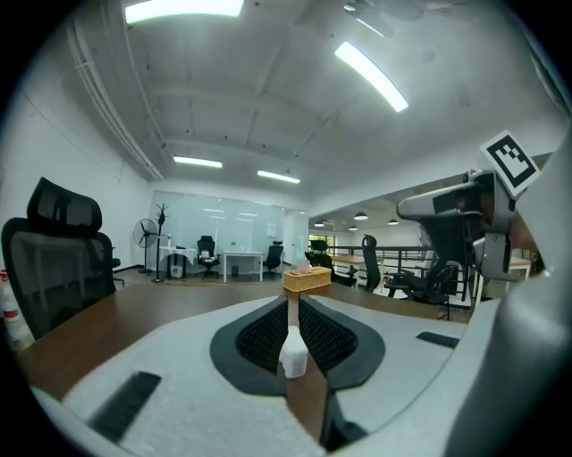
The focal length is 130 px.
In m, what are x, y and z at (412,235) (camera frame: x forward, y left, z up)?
(4.805, -5.383, -0.292)

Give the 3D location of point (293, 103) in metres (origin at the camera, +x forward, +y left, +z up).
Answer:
(2.135, -0.053, 2.502)

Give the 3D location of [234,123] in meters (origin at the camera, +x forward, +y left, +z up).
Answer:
(2.575, 1.325, 2.481)

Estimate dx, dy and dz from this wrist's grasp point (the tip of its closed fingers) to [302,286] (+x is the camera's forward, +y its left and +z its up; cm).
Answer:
(58.8, -5.5, -26.4)

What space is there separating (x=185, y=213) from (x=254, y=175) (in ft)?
8.305

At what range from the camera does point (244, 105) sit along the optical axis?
2135 millimetres

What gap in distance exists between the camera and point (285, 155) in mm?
3768

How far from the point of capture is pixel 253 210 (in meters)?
4.315

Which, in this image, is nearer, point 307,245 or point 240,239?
point 240,239

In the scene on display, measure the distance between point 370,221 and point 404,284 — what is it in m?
4.919

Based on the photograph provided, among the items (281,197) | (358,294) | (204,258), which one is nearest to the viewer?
(358,294)

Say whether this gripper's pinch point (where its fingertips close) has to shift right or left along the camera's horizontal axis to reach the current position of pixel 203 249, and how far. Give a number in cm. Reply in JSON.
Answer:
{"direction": "left", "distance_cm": 245.9}

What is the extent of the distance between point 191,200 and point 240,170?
184.8 centimetres

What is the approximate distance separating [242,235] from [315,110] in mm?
3819

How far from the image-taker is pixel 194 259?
10.693 feet

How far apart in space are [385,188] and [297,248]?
3.662m

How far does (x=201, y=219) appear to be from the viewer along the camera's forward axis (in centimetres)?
357.0

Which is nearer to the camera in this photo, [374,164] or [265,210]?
[374,164]

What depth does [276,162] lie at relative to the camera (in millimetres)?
4041

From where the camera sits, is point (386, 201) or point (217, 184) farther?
point (386, 201)

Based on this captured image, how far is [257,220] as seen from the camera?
433.9 centimetres

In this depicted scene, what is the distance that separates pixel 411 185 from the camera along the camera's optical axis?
6.514 feet

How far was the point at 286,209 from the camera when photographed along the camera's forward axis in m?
4.884

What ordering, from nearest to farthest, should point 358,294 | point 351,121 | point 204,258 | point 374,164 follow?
point 358,294 → point 351,121 → point 374,164 → point 204,258

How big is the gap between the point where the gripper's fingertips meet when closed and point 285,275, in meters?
0.679

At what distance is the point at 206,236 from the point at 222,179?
73.80 inches

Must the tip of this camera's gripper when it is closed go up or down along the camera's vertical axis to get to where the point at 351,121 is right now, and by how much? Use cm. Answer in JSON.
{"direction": "up", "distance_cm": 245.8}
